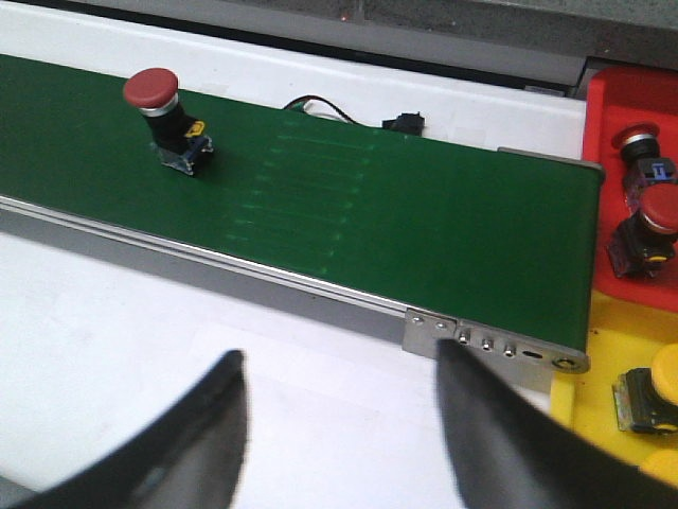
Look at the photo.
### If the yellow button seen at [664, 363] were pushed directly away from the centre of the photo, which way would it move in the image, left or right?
right

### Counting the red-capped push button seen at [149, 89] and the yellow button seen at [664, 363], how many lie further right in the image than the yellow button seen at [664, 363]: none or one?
none

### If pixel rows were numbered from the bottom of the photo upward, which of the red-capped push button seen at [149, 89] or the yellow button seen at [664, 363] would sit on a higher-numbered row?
the red-capped push button

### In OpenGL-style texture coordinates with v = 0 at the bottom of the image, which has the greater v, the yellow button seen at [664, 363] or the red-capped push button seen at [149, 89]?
the red-capped push button

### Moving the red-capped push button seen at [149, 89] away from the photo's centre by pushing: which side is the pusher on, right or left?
right

